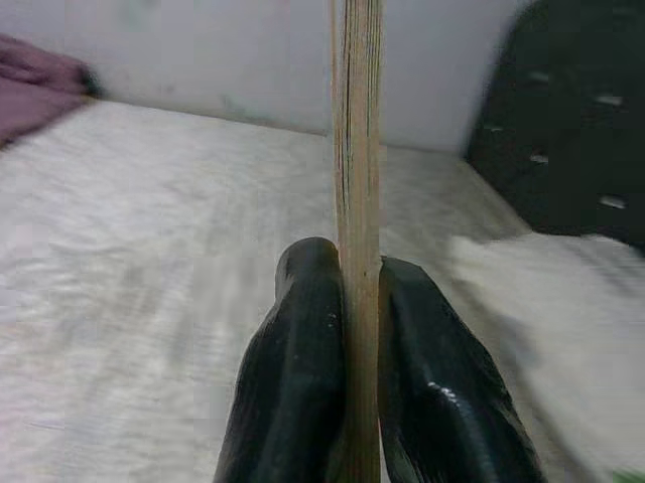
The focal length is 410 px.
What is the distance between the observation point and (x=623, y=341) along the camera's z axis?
511 millimetres

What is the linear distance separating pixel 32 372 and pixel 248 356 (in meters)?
0.547

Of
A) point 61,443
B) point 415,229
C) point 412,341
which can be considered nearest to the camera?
point 412,341

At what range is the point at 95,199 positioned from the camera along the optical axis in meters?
0.811

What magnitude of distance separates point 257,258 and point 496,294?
41.7 cm

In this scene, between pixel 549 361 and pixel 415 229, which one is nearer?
pixel 549 361

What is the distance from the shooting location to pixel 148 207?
0.820 metres

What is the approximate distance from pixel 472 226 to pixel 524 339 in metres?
0.481

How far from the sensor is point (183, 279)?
663 mm

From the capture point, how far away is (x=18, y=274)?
23.89 inches

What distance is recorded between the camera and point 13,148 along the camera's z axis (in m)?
0.922

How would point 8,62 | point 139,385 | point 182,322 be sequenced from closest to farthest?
point 139,385
point 182,322
point 8,62

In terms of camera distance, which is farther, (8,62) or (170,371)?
(8,62)

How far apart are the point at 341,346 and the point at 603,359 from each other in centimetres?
56.8

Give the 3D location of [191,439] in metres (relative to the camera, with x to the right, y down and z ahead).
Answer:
(-0.149, 0.220, 0.448)

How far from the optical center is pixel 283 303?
7.0cm

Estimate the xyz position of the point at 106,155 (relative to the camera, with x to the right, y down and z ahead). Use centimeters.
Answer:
(-53.0, -20.4, 97.6)

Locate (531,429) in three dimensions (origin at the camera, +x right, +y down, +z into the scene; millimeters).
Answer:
(278, 257, 552)

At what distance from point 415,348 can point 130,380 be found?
523 mm

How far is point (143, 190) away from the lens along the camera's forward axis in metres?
0.870

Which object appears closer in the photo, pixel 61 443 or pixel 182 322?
pixel 61 443

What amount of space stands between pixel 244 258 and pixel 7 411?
38.9cm

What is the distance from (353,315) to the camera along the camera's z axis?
76 mm
